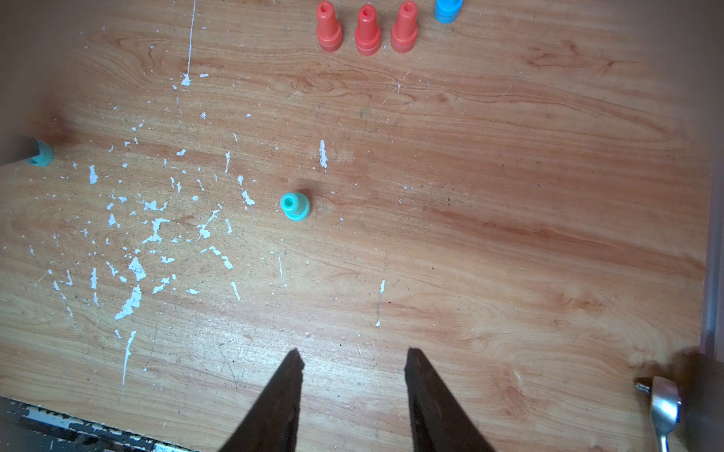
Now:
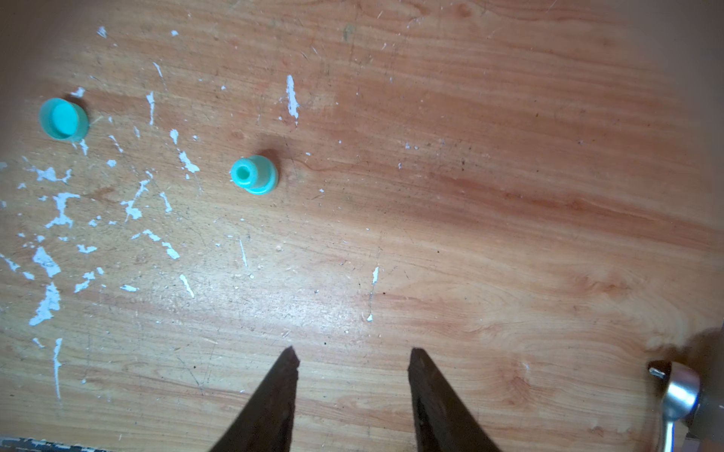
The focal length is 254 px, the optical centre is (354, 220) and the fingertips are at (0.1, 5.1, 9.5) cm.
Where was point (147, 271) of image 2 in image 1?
[207, 278]
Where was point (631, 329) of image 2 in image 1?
[611, 344]
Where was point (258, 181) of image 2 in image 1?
[297, 209]
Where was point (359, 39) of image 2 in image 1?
[370, 117]
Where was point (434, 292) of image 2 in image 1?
[431, 303]
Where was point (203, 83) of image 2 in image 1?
[264, 145]
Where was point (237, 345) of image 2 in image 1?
[269, 343]
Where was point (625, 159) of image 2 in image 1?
[578, 197]
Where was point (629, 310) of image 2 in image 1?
[606, 326]
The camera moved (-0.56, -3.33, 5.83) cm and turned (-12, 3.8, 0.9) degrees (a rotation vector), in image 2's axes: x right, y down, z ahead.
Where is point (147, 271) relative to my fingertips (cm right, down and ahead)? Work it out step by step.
Match in image 1: (207, 278)
Lens distortion: small
Corrected for the turn = (207, 278) rotated by (12, -3.8, -0.9) degrees = (188, 227)
Disparity in y = 227 − 271 = -44 px
Pixels from centre = 227 − 220 = 7 px
Depth = (focal length × move down − pixels from centre × move ahead) / disparity = (254 × (-3.33) − 7 × 5.83) / (-44) = (-845.82 − 40.81) / (-44) = -886.63 / (-44) = 20.2 cm
Right of the camera ≈ -16.5 cm
Down from the camera ≈ 3.8 cm
Offset = (right, down, depth) − fingertips = (-16.5, 3.8, 20.2) − (0.1, 5.1, 9.5) = (-16.6, -1.3, 10.7) cm
Between the fingers? no
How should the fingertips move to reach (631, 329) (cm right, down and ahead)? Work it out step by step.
Match in image 1: (611, 344)
Lens distortion: small
Corrected for the turn = (611, 344) rotated by (12, -3.8, -0.9) degrees = (564, 275)
Disparity in x = 564 − 631 = -67 px
Pixels from centre = 564 − 354 = 210 px
Depth = (focal length × move right − pixels from centre × move ahead) / disparity = (254 × (-0.56) − 210 × 5.83) / (-67) = (-142.24 − 1224.3) / (-67) = -1366.54 / (-67) = 20.4 cm
Right of the camera ≈ 22.3 cm
Down from the camera ≈ 8.1 cm
Offset = (right, down, depth) − fingertips = (22.3, 8.1, 20.4) − (0.1, 5.1, 9.5) = (22.2, 3.0, 10.9) cm
Between the fingers? no
